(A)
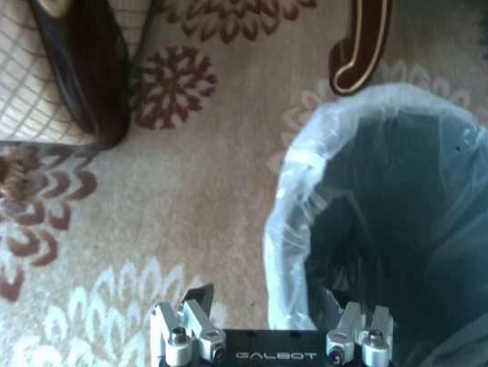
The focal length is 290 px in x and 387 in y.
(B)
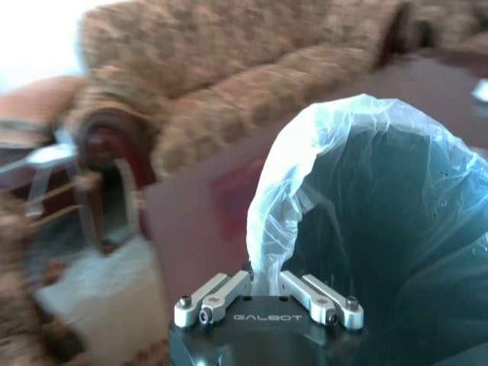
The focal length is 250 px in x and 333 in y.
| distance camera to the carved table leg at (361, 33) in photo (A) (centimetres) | 62.1 |
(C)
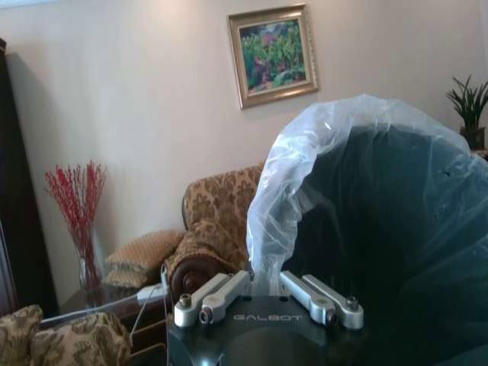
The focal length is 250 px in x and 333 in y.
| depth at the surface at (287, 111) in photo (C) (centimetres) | 249.1 |
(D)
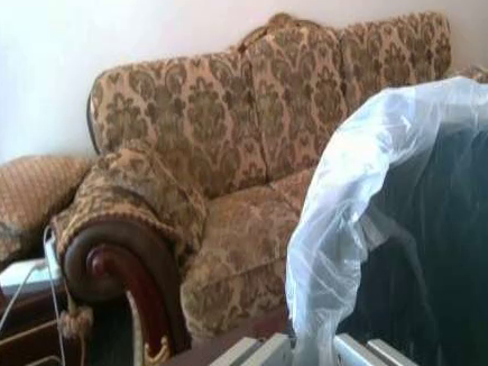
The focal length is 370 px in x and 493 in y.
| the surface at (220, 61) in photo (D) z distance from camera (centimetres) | 186.2 |
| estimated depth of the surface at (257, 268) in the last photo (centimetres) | 131.6 |
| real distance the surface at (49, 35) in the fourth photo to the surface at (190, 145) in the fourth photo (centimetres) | 78.3 |
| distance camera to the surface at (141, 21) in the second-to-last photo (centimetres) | 222.1 |
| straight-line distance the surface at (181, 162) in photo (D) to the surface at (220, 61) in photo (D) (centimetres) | 42.4 |
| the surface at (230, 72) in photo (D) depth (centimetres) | 186.5 |
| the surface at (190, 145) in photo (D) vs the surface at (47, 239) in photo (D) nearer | surface at (47, 239) in photo (D) |
